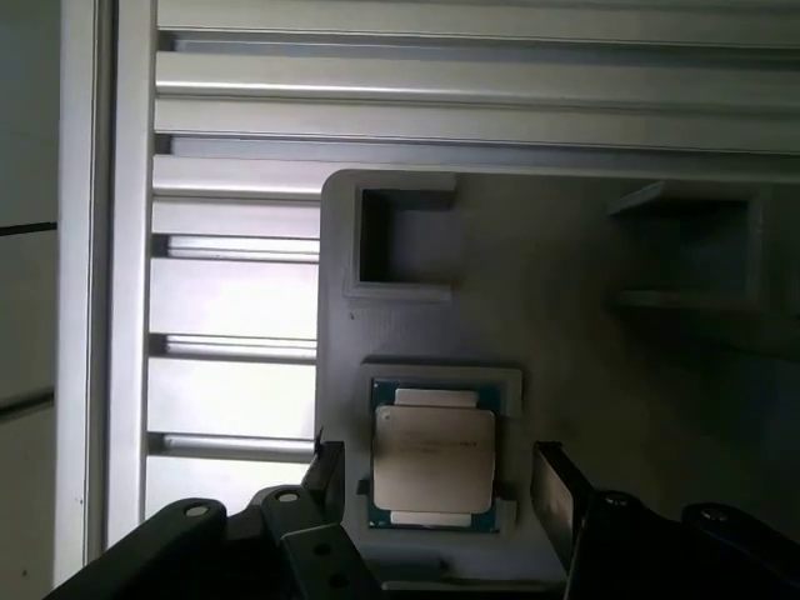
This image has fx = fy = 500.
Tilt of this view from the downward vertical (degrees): 2
